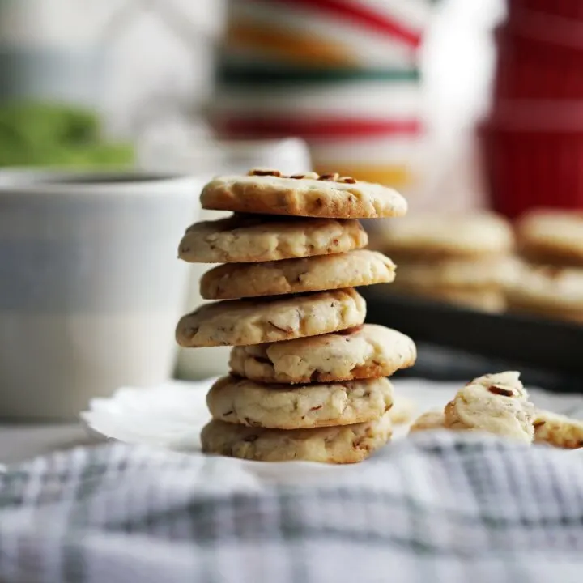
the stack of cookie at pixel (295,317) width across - 66 mm
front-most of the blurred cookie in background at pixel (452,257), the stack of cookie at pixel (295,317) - The stack of cookie
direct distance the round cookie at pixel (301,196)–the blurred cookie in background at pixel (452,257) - 279 mm
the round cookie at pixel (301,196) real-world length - 58 mm
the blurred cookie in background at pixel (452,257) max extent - 66 mm
